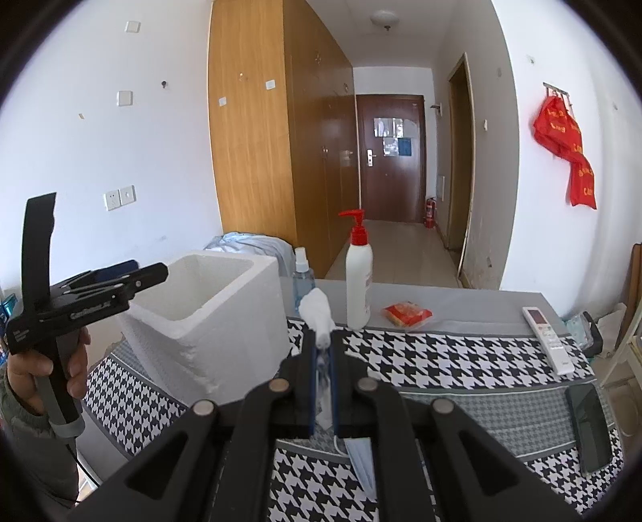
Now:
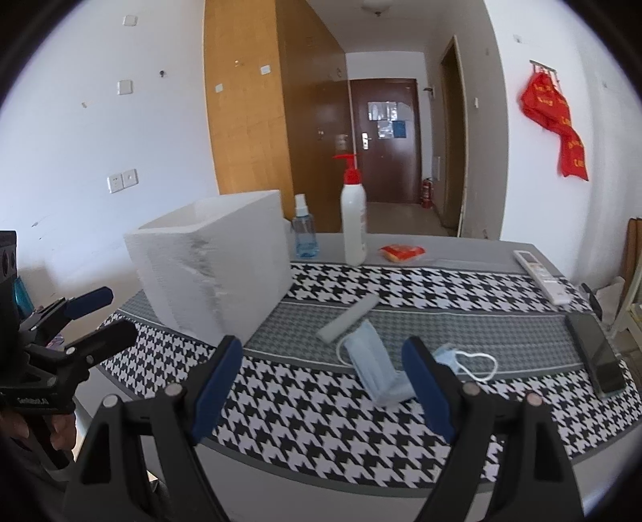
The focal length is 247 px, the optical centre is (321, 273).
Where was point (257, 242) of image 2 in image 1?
[252, 325]
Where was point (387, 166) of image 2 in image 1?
[391, 184]
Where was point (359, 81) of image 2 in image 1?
[365, 96]
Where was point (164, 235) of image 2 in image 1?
[148, 327]
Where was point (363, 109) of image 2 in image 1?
[369, 125]
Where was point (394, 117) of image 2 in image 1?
[400, 134]
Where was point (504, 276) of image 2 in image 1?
[511, 341]
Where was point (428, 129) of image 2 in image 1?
[433, 148]
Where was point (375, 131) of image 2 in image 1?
[380, 148]
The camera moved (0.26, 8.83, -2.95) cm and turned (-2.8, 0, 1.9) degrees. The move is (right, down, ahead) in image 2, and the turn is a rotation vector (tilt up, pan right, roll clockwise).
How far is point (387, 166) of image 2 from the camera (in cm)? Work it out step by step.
Same point in image 1: (391, 184)
Lens distortion: too large to triangulate
Depth by eye ≈ 346.6 cm
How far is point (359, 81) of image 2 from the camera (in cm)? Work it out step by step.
Same point in image 1: (365, 96)
Lens distortion: too large to triangulate
Depth by eye ≈ 287.0 cm
